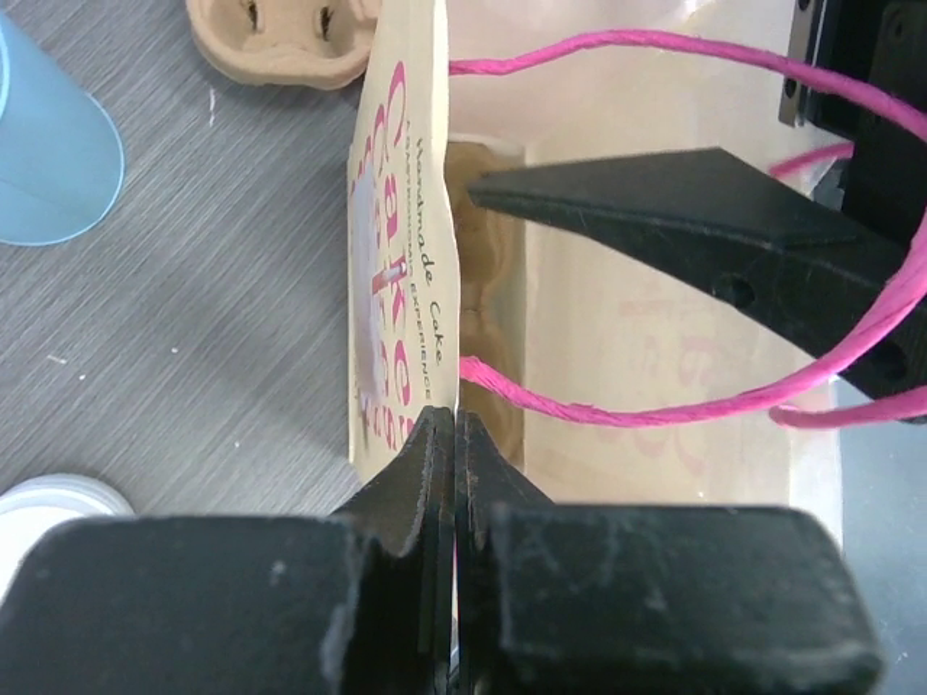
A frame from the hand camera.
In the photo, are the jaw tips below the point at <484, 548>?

No

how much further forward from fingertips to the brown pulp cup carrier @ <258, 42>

291 mm

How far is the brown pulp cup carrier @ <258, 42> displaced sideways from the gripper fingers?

Left: 122 mm

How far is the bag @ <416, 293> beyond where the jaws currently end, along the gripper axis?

30 mm

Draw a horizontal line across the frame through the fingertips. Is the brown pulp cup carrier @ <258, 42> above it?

Yes

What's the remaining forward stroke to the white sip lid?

59 mm

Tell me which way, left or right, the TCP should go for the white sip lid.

Left

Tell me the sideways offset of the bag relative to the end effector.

Left: 10 mm

